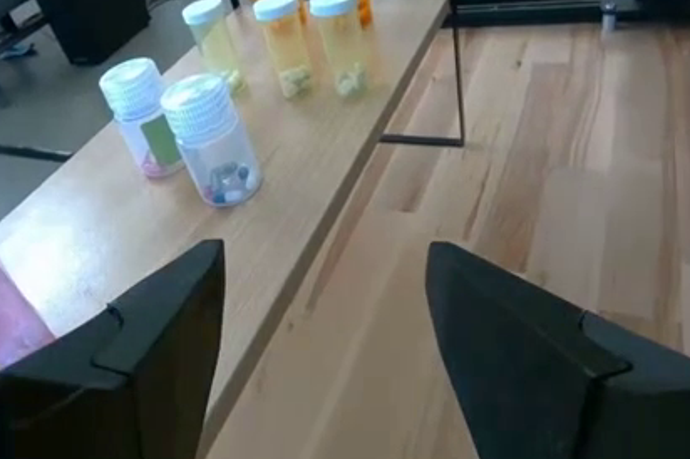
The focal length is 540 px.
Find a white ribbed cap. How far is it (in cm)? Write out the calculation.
Location: (133, 82)
Edge pixels: (108, 103), (160, 76)
Apparent size = √((160 − 108)² + (103 − 76)²) = 59 px
True size ≈ 3.1 cm
Distance = focal length × true size / apparent size = 540 × 3.1 / 59 = 28.4 cm
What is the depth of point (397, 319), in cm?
36.9
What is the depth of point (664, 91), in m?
0.473
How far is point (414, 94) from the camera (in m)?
0.577
